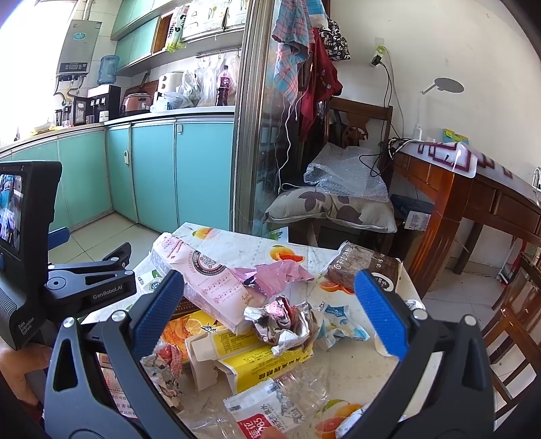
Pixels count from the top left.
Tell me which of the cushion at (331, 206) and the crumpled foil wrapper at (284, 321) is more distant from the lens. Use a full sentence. Between the cushion at (331, 206) and the crumpled foil wrapper at (284, 321), the greater distance from the camera belongs to the cushion.
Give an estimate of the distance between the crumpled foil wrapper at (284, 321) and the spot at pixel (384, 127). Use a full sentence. Measured in 3D, the distance from the crumpled foil wrapper at (284, 321) to the spot at pixel (384, 127) is 119.1 cm.
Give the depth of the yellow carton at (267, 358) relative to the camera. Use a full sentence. Seen from the camera, the yellow carton at (267, 358) lies at a depth of 16.3 cm.
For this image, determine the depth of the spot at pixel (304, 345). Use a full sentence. The camera is separated from the spot at pixel (304, 345) by 17.8 cm.
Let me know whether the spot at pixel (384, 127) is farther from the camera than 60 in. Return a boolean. false
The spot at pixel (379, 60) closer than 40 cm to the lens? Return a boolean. false
